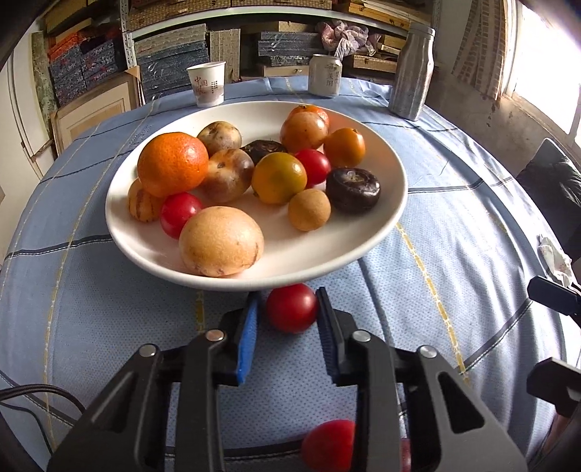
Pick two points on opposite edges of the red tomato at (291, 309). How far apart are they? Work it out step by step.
True size ~ 2.5 cm
Edges: (267, 315), (317, 304)
Apparent size = sqrt((317 - 267)**2 + (315 - 304)**2) = 51 px
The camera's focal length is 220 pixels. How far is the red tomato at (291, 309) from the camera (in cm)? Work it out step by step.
Depth = focal length * true size / apparent size = 220 * 2.5 / 51 = 10.8 cm
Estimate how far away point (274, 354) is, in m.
0.110
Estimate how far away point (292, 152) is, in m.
0.192
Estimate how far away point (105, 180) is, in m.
0.206
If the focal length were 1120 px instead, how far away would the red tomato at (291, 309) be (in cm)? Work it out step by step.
Depth = focal length * true size / apparent size = 1120 * 2.5 / 51 = 54.9 cm
